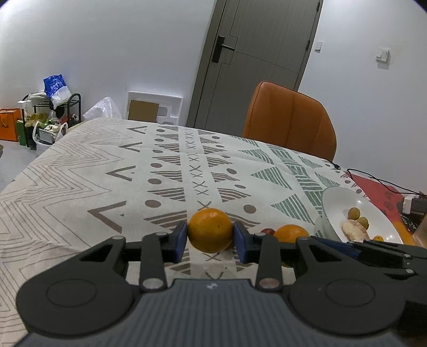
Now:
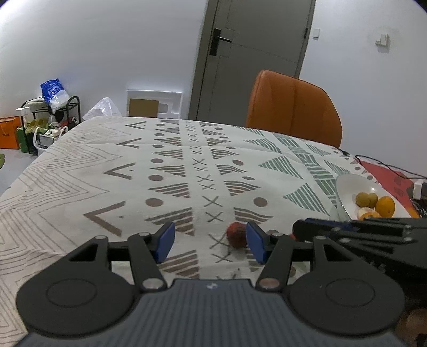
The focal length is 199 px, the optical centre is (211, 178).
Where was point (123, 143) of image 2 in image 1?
[125, 146]
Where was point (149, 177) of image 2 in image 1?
[149, 180]
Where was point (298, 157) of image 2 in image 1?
[289, 169]
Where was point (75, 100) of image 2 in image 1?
[76, 97]
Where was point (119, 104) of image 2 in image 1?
[119, 104]
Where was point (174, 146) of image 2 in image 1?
[173, 152]
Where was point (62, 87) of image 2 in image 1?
[64, 83]
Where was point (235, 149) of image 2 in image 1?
[230, 158]
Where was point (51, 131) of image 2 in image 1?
[50, 127]
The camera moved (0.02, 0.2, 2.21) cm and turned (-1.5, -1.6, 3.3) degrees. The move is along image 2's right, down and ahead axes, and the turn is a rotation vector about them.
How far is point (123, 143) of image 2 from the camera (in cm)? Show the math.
Match in image 1: (125, 146)
Lens distortion: too large to triangulate
Estimated depth ≈ 31.4 cm
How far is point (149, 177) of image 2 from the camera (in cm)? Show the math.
Match in image 1: (149, 180)
Lens distortion: small
Corrected for the turn = (149, 180) rotated by (1.5, 1.6, -3.3) degrees = (155, 178)
Shift in x = 155 − 149 = 6 px, too small to triangulate
Estimated depth ≈ 24.7 cm
